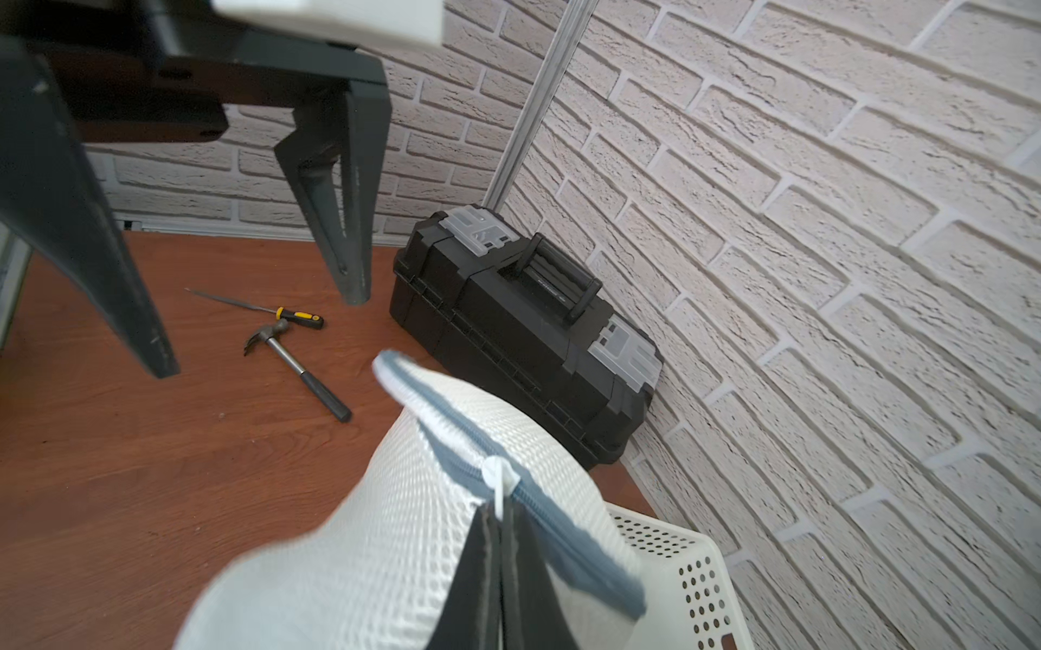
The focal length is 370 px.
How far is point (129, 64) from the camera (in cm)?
9.9
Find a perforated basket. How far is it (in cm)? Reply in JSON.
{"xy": [695, 617], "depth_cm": 46.4}
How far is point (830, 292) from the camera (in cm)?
44.8
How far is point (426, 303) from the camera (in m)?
0.551
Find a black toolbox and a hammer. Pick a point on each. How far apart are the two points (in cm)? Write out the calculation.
Black toolbox: at (500, 305), depth ≈ 49.1 cm
Hammer: at (269, 332), depth ≈ 48.1 cm
Difference in the image plane ≈ 30.6 cm
Depth difference = 49.1 − 48.1 = 1.0 cm
Total distance = √(difference in the image plane² + depth difference²) = √(30.6² + 1.0²) = 30.6 cm
